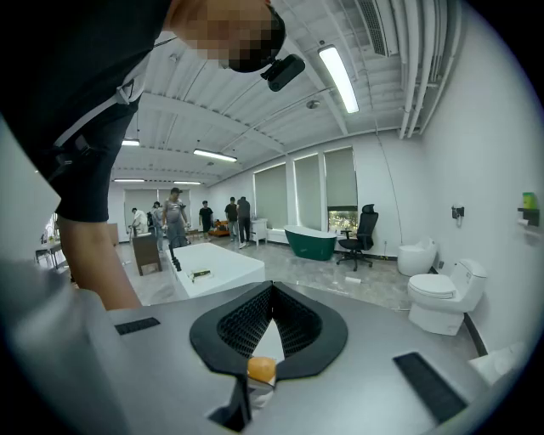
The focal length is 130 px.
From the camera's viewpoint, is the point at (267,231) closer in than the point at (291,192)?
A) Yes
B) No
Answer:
B)
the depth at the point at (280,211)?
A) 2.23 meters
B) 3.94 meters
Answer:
B)
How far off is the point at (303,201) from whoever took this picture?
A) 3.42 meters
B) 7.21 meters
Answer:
A)
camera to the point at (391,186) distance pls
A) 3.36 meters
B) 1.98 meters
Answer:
B)
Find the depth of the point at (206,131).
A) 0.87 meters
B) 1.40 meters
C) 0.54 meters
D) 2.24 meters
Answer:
D)
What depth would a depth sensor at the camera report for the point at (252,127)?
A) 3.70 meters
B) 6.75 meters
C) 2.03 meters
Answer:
C)
